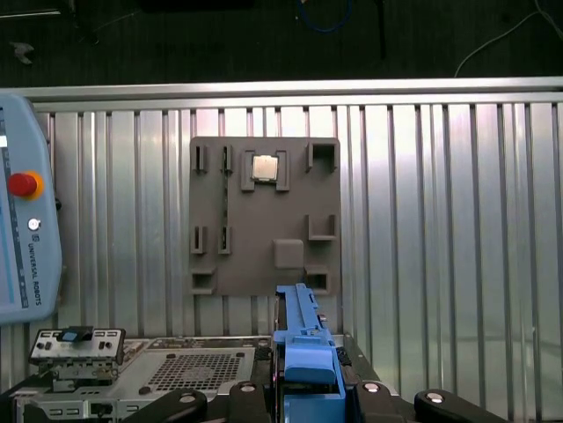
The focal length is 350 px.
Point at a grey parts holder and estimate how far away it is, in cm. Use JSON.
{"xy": [265, 194], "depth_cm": 47.4}
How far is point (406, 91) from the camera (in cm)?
49.4
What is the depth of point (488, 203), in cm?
48.9
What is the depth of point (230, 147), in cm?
46.1
